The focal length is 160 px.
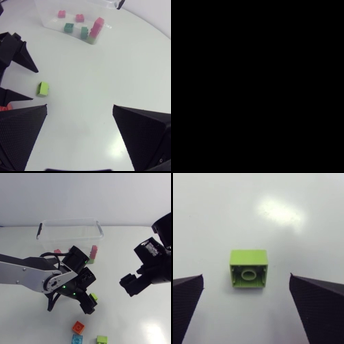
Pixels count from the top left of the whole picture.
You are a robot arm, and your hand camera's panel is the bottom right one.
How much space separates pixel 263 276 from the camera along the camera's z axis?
0.14 meters

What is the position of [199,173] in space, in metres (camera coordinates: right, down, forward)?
(-0.086, -0.123, 0.190)

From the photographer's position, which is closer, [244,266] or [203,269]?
[244,266]

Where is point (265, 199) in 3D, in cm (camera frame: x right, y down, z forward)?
(1.0, -7.2, 18.3)

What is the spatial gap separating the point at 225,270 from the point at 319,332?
11.4cm

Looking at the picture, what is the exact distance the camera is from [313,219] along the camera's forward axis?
7.08 inches

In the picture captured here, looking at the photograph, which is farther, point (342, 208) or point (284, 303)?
point (342, 208)

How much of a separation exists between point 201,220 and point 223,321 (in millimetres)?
117

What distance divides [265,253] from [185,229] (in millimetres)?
102

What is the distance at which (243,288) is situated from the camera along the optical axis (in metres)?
0.16

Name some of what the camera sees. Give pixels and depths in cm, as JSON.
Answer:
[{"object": "lime green brick", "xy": [248, 269], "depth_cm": 13.3}]

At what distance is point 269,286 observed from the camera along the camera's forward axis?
158 millimetres

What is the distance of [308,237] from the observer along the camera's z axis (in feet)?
0.57

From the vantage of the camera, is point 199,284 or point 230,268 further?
point 230,268

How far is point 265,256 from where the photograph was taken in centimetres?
13.3

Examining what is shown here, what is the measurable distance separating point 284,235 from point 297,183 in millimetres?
84

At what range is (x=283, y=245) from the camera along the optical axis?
6.67 inches

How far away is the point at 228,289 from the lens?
0.507ft
